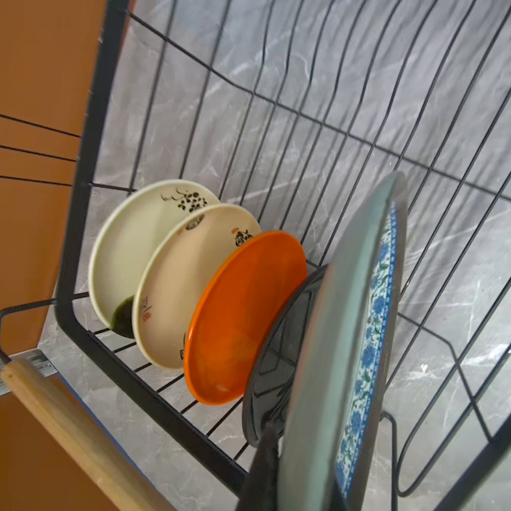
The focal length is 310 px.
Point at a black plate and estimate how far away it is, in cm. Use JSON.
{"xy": [281, 342], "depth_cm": 20.2}
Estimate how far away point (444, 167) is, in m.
0.270
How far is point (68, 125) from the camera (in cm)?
43.2
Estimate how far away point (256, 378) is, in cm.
19.3
